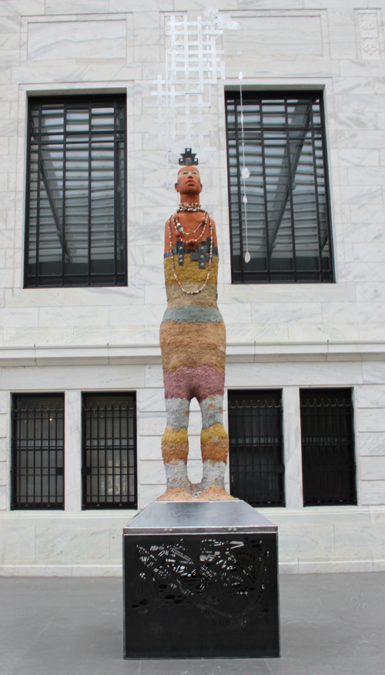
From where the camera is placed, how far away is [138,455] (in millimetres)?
9562

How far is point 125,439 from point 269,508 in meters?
2.77

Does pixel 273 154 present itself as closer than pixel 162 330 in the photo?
No

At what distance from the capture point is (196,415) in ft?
31.8

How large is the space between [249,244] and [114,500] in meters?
5.37

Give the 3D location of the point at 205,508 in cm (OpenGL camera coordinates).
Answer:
(13, -170, -557)

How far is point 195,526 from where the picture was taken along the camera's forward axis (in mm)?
5316

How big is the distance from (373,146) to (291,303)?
341cm

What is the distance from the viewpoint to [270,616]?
5.16 meters

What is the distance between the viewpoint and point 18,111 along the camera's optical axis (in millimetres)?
10523

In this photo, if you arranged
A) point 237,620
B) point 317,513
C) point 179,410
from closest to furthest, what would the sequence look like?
point 237,620
point 179,410
point 317,513

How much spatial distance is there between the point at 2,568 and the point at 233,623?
18.1 ft

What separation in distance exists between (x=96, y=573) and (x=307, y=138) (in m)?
8.88

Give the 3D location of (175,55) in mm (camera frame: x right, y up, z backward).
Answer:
(-324, 5272, -10461)

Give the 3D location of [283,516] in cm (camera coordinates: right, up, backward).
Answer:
(153, -300, -939)

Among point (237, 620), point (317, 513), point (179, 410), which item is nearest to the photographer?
point (237, 620)

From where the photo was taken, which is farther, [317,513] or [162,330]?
[317,513]

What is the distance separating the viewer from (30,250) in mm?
10797

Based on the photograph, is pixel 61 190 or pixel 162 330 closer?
pixel 162 330

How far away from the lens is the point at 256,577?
5.23 m

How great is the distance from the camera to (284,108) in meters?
11.1

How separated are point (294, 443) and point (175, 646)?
16.6 feet

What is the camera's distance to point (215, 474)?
6.17m
